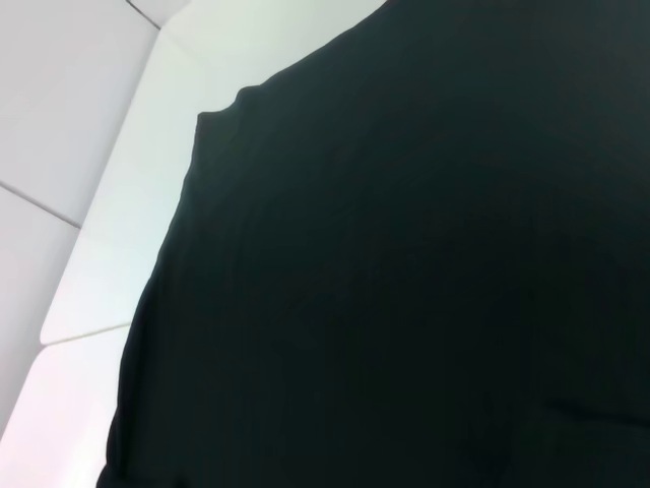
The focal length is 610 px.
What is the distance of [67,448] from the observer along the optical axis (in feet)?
2.00

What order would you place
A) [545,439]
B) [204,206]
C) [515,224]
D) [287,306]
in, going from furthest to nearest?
[204,206]
[287,306]
[515,224]
[545,439]

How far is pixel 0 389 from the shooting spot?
767 millimetres

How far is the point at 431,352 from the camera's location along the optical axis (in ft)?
1.22

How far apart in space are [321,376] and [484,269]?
5.30 inches

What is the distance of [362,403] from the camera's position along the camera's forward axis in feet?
1.28

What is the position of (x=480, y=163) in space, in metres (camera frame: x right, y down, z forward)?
(0.101, -0.056, 0.417)

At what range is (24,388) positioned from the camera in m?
0.75

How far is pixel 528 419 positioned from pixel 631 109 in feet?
0.61

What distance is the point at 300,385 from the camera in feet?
1.42

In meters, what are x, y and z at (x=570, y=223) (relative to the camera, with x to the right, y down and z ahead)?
(0.135, -0.013, 0.351)

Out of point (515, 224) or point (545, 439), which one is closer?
point (545, 439)

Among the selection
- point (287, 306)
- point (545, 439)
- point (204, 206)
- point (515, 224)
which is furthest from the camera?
point (204, 206)

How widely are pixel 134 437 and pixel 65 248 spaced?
41.8 cm

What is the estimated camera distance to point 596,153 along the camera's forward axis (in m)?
0.36

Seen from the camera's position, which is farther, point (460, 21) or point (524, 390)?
point (460, 21)

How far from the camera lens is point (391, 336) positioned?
0.40 meters

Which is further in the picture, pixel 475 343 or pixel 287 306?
pixel 287 306

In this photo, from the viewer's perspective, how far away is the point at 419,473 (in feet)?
1.12

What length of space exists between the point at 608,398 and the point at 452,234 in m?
0.15

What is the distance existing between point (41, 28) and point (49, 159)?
0.19m

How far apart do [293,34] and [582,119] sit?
16.50 inches

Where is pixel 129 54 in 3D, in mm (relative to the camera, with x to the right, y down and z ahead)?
(-329, -312, 1011)
